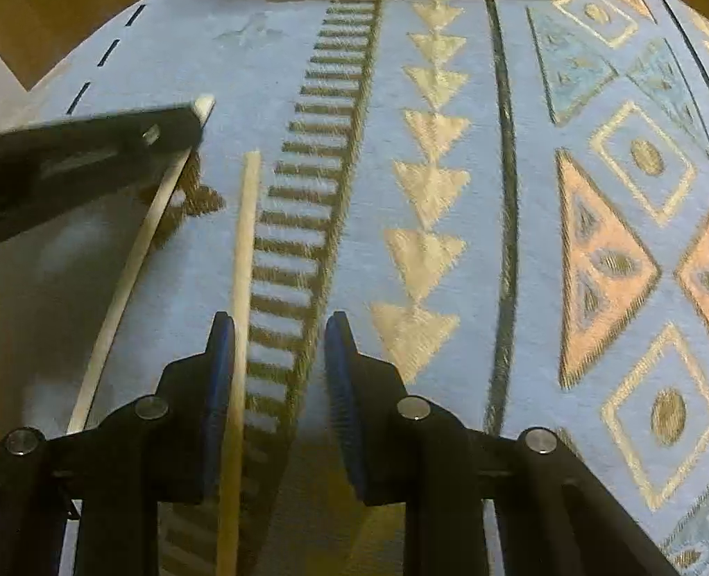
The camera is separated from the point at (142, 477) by 0.062 m.
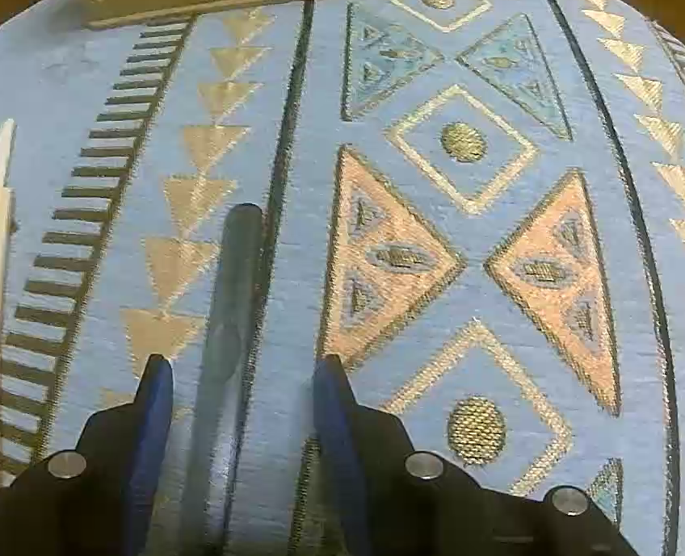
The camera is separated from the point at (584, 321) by 0.142 m.
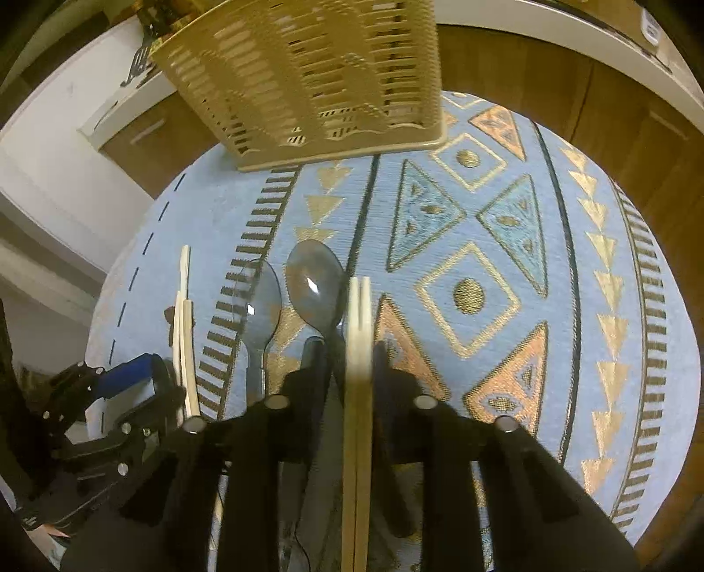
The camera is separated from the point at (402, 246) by 0.150 m.
